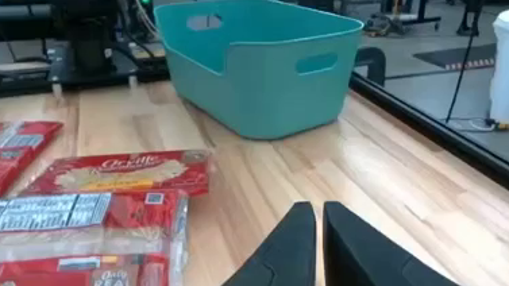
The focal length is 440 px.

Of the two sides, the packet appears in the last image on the left.
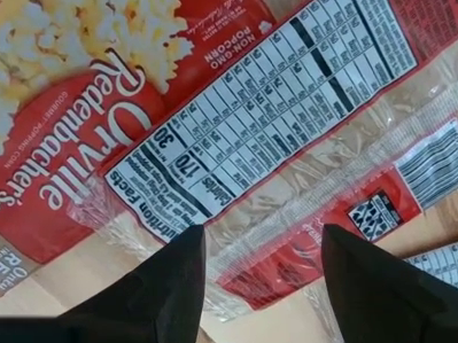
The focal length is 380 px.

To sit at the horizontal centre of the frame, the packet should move left.
